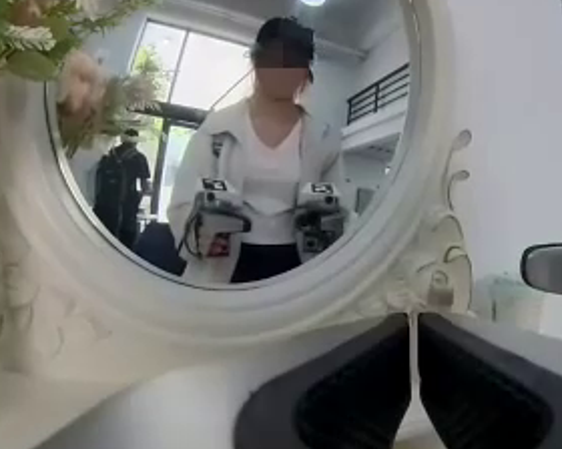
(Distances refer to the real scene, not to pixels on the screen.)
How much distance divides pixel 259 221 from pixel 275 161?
2.96 inches

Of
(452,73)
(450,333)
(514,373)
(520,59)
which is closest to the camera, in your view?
(514,373)

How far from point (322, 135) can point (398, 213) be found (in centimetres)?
14.1

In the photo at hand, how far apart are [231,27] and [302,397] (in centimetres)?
41.6

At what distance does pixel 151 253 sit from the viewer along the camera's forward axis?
0.351 m

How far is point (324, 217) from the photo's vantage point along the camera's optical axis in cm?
37.1

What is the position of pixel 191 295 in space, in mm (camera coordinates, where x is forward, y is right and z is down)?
(318, -88, 69)

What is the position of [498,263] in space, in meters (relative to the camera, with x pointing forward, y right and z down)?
(0.429, 0.358, 0.083)

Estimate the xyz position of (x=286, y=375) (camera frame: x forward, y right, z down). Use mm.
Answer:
(79, -1, 39)

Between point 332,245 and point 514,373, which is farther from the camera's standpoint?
point 332,245

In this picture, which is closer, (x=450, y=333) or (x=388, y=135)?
(x=450, y=333)

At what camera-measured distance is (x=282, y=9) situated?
0.363 m

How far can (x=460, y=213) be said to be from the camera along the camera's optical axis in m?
0.398

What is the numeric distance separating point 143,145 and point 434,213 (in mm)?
368

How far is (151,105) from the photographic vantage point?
1.220 feet

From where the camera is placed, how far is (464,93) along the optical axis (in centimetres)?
39.0

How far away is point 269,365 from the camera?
85 millimetres

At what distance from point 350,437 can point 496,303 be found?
43.3 cm

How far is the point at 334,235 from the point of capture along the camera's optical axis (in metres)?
0.362

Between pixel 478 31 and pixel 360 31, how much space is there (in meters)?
0.251

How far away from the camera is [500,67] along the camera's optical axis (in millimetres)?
414

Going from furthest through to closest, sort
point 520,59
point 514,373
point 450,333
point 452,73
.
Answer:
point 520,59 > point 452,73 > point 450,333 > point 514,373

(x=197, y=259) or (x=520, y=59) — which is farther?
(x=520, y=59)
